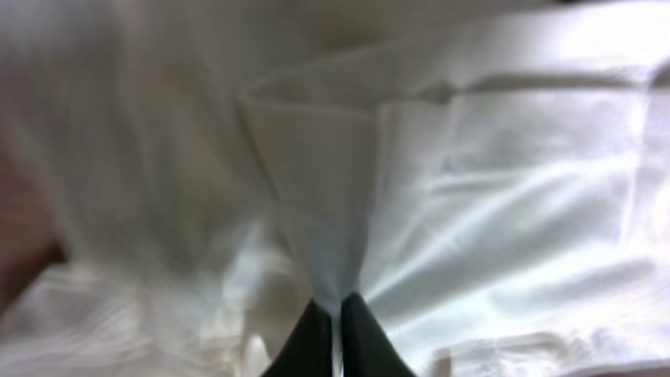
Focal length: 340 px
point (28, 173) distance to camera (centimeters) ... 9.2
point (67, 17) to point (45, 197) straight line (centimeters) ... 5.1
nearer to lens (point (84, 20) / point (136, 175)) ... point (84, 20)
point (105, 107) camera range (centimeters) ... 9.0
